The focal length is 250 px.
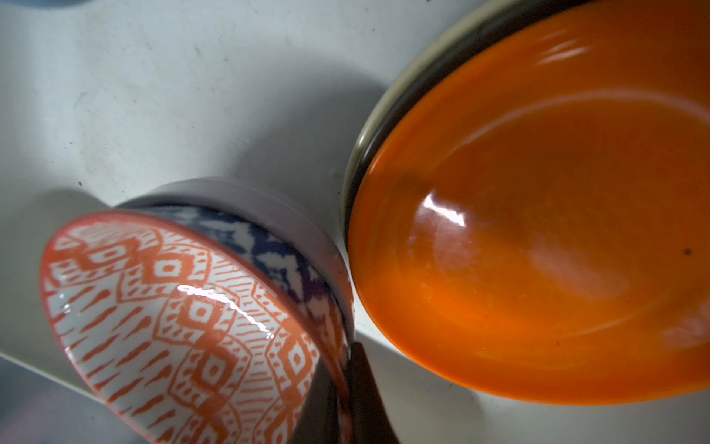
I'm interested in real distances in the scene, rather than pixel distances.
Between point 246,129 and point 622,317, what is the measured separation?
0.182m

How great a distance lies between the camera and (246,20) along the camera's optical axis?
10.9cm

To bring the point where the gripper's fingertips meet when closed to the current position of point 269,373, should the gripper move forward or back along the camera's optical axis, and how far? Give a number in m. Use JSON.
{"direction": "forward", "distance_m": 0.030}

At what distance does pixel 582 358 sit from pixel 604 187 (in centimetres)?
7.1

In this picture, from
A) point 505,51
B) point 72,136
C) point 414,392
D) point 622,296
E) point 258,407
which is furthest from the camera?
point 414,392

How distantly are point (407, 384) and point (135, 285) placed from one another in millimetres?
181

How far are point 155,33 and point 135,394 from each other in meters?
0.156

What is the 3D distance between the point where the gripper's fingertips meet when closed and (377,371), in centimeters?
11.1

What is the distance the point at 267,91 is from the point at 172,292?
10.0 cm

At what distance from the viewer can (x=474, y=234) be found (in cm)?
10.3

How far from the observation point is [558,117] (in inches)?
2.94

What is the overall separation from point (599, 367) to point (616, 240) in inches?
2.08

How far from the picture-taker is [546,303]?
0.347 ft

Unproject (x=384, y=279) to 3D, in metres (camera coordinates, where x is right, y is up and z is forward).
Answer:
(0.019, -0.028, 0.118)

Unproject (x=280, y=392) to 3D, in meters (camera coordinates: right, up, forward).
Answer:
(-0.031, -0.081, 0.121)

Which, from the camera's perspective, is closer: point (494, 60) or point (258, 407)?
point (494, 60)

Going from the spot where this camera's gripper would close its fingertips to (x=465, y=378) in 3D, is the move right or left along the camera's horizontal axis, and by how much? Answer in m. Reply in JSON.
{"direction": "right", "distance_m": 0.061}

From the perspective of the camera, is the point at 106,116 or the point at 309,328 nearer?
the point at 309,328

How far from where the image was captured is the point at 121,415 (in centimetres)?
10.9

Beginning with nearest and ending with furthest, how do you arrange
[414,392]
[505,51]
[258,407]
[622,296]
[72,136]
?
[505,51] < [622,296] < [258,407] < [72,136] < [414,392]

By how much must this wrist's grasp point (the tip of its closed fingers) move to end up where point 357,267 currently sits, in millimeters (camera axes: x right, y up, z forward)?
(7, 28, 20)

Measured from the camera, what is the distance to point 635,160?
3.02 inches

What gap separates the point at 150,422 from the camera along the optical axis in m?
0.112

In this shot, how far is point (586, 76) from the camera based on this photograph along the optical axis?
0.066m

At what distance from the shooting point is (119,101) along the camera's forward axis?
0.437ft

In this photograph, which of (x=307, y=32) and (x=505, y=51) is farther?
(x=307, y=32)

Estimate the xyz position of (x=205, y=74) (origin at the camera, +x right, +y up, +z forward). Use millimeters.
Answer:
(-67, 64, 121)
